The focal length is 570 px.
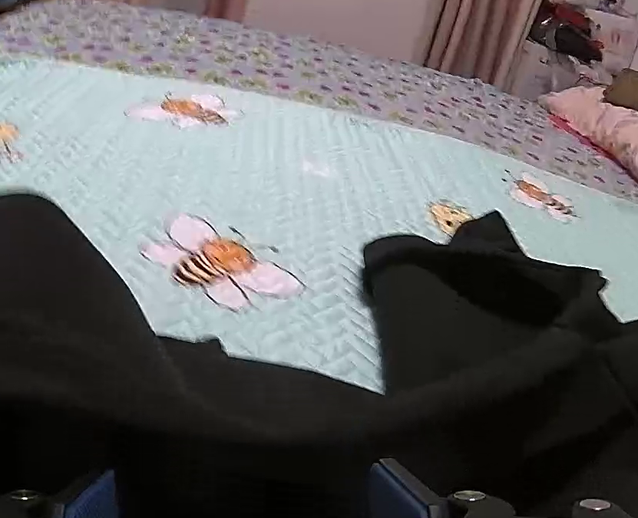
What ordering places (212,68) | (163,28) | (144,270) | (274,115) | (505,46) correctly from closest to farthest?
1. (144,270)
2. (274,115)
3. (212,68)
4. (163,28)
5. (505,46)

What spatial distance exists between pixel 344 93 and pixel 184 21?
1.953 ft

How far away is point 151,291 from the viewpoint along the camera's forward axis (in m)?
0.430

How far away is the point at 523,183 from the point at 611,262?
0.232 m

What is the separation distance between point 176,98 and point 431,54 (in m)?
1.990

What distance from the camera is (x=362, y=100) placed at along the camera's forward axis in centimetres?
113.5

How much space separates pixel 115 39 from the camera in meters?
1.136

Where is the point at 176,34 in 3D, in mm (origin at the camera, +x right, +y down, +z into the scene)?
(-329, -553, 1291)

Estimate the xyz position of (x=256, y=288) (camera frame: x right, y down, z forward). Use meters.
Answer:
(-0.051, 0.024, 0.472)

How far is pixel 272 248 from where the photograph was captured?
535 mm

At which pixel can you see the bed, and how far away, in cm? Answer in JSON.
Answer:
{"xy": [86, 171], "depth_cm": 57.4}

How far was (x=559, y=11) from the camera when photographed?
7.615 ft

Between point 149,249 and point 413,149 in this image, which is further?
point 413,149

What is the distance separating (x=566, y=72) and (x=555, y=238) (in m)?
1.914

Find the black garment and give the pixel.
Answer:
(508, 371)

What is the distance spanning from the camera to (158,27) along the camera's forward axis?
1.333m

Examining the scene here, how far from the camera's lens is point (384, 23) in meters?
2.531

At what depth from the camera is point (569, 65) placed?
7.541ft

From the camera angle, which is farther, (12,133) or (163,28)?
(163,28)
